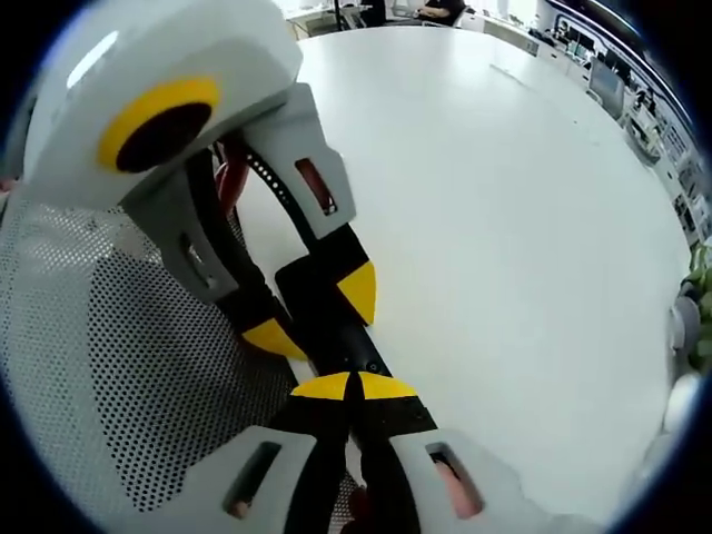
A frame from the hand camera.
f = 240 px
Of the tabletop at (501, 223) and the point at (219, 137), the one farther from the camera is the tabletop at (501, 223).
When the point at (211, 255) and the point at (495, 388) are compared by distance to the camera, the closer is the point at (211, 255).
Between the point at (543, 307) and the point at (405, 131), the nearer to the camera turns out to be the point at (543, 307).
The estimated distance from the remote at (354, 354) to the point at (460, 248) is 0.11 metres.
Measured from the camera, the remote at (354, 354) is 0.15 metres away.
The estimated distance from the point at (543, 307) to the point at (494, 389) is 0.08 metres.
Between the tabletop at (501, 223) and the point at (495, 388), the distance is 0.14 metres.
